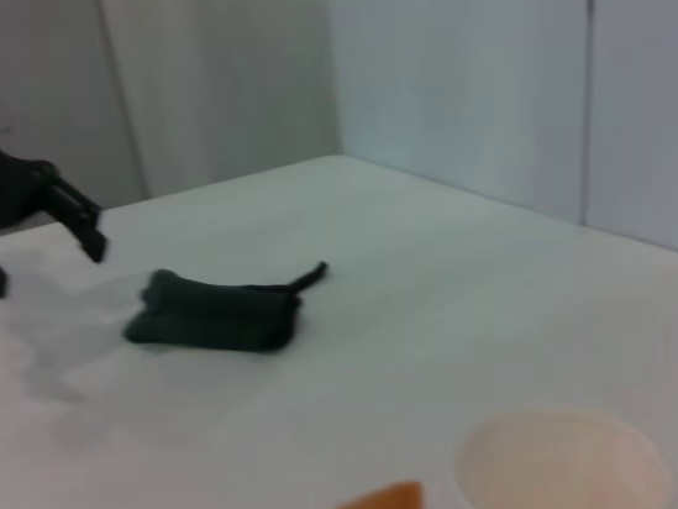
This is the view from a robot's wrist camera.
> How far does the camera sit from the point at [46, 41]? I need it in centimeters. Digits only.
151.1
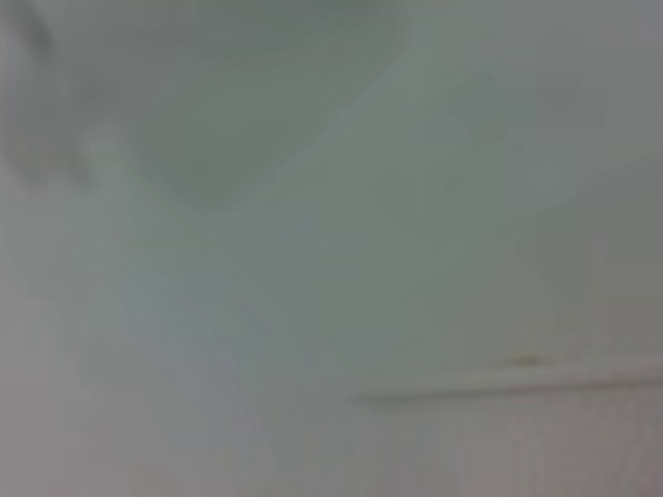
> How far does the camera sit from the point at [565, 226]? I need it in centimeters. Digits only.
28.7
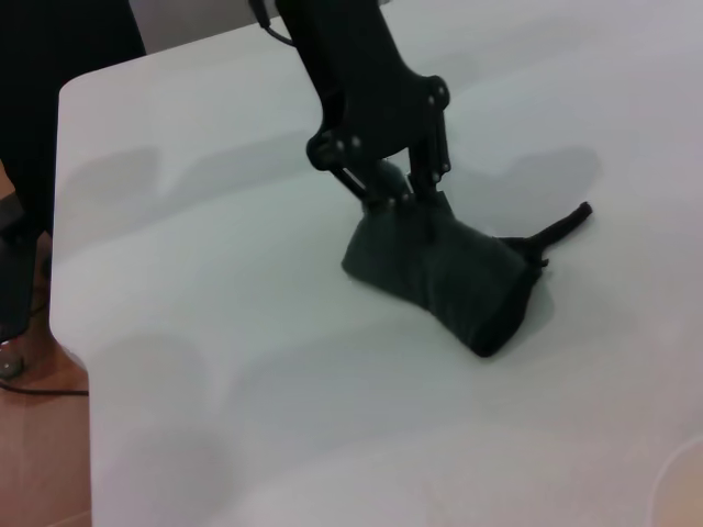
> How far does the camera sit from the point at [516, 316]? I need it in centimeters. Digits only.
35.5
